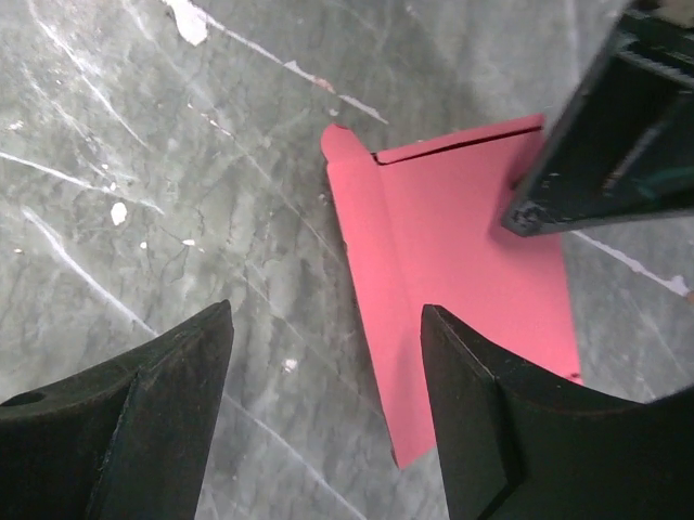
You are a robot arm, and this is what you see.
**Which is farther from the spot the photo was taken from, the point at x=548, y=327 or the point at x=185, y=380?
(A) the point at x=548, y=327
(B) the point at x=185, y=380**
A

**How much more remote from the camera is the point at x=236, y=182 than the point at x=118, y=482?
(A) 0.120m
(B) 0.062m
(C) 0.233m
(D) 0.032m**
A

**farther from camera: the point at x=15, y=145 than the point at x=324, y=352?
(A) No
(B) Yes**
A

